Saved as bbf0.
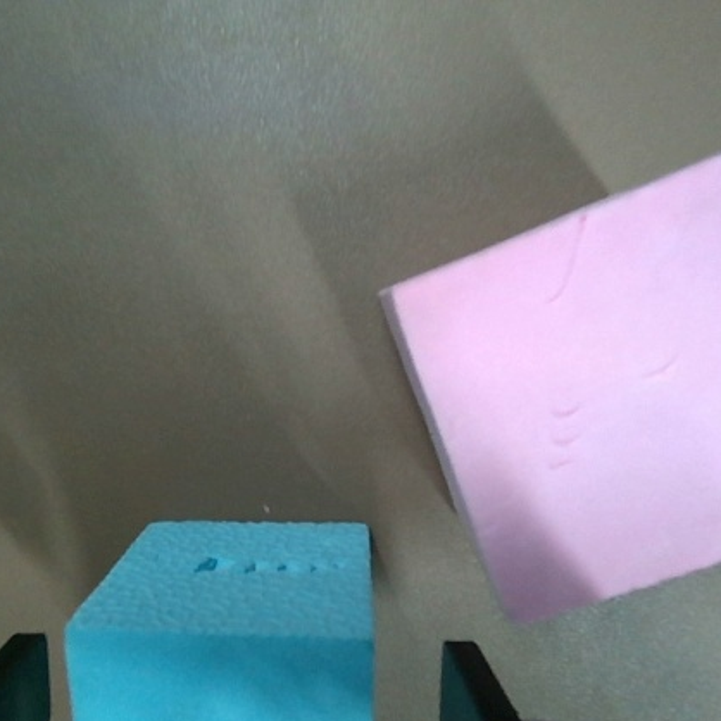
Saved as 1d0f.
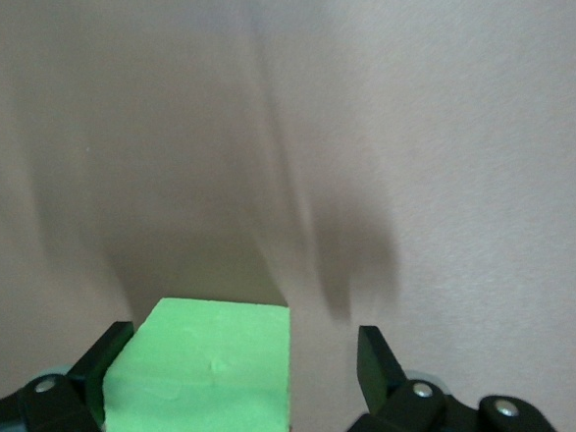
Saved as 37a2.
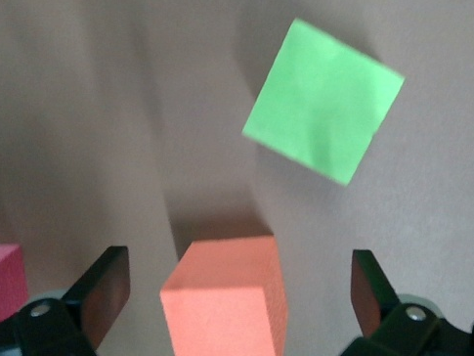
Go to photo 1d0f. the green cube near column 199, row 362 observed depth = 128 millimeters
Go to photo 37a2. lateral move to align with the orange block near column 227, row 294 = 11 millimeters to the left
